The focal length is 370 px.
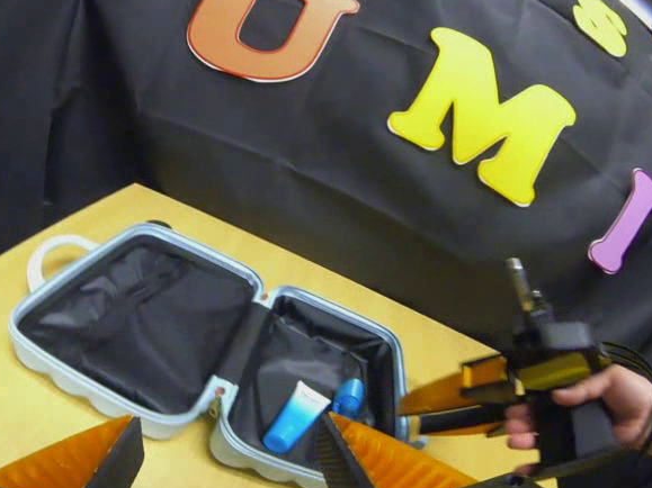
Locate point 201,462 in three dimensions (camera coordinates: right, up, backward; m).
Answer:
(-0.108, -0.240, -0.268)

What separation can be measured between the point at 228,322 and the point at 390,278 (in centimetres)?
45.7

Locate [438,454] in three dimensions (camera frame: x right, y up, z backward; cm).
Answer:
(19.4, -34.6, -43.5)

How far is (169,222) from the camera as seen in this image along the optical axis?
64.3cm

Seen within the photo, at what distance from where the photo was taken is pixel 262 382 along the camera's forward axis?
391 millimetres

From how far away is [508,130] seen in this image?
629 millimetres

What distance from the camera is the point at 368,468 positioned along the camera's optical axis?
0.097 meters

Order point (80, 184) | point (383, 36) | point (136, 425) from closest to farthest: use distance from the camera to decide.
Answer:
point (136, 425), point (383, 36), point (80, 184)

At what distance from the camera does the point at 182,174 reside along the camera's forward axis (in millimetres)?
697

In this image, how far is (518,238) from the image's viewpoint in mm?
723

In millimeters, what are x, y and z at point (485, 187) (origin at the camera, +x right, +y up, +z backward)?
(337, 136, -683)

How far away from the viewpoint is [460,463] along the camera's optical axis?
43.5 centimetres

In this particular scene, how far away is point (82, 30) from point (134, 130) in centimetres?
30.8

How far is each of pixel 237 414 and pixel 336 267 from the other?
1.606 feet

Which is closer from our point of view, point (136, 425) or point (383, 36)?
point (136, 425)

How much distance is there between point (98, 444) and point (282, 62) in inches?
27.67

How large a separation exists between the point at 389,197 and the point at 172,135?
0.459 metres

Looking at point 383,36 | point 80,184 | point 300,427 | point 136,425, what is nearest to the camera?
point 136,425

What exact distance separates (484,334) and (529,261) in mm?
245

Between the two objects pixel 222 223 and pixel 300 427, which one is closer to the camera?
pixel 300 427

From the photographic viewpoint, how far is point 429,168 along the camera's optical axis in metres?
0.675

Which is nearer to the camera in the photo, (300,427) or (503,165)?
(300,427)

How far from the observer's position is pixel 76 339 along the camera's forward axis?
0.273 m
